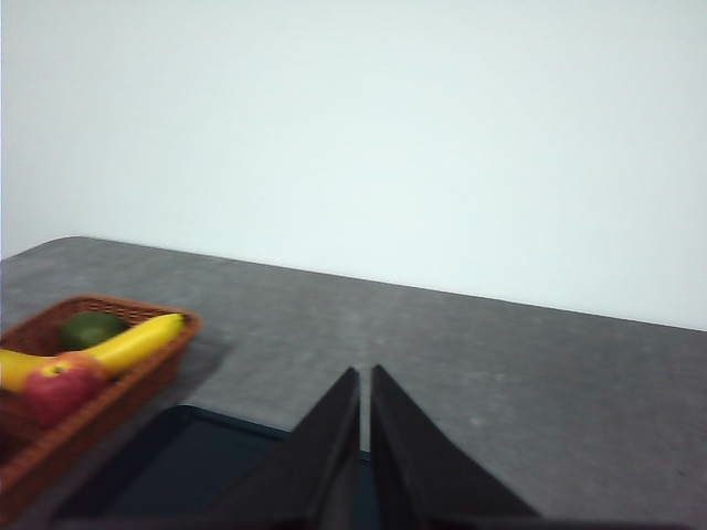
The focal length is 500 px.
- Tell me how far it is between the black tray at <188, 469> and the spot at pixel <667, 88>. In mm, please.
- 657 mm
- Tell me how far it is between the spot at pixel <233, 305> and the spot at pixel <328, 421>. In mm, please.
- 668 mm
- From the camera, how far is the spot at pixel <333, 285>? In mm, please.
- 794 mm
